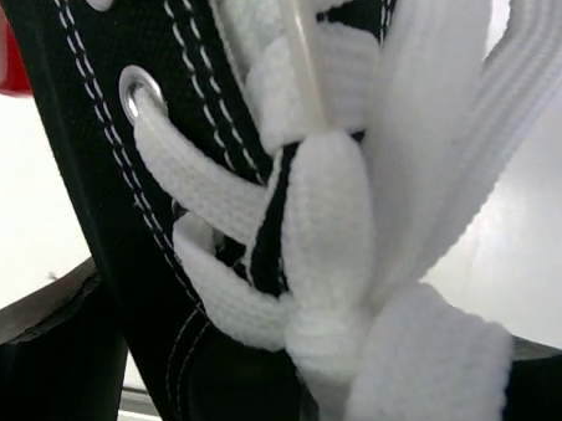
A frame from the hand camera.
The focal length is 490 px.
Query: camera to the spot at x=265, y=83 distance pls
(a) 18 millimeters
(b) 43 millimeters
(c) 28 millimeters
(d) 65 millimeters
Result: d
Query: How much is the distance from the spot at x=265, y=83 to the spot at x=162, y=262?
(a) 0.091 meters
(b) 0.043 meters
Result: b
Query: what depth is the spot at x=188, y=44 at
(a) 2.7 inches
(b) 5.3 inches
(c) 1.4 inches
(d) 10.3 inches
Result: a
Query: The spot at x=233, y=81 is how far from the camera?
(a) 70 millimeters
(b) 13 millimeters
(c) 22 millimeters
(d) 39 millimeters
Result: a
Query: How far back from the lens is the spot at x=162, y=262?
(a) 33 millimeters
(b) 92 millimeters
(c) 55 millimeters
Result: b
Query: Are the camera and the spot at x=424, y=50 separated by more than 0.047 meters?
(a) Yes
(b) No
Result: a
